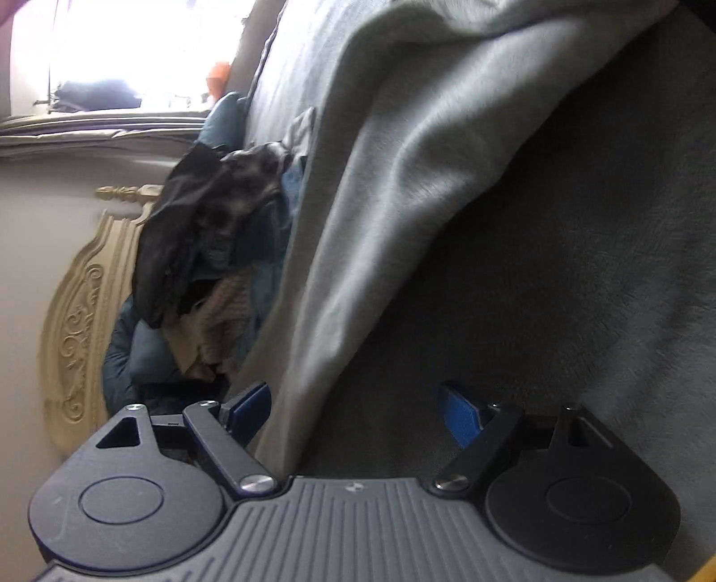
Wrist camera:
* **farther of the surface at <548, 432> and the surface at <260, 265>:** surface at <260, 265>
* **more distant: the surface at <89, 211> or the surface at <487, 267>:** surface at <89, 211>
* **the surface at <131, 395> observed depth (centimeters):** 83.0
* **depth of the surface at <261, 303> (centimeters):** 51.4
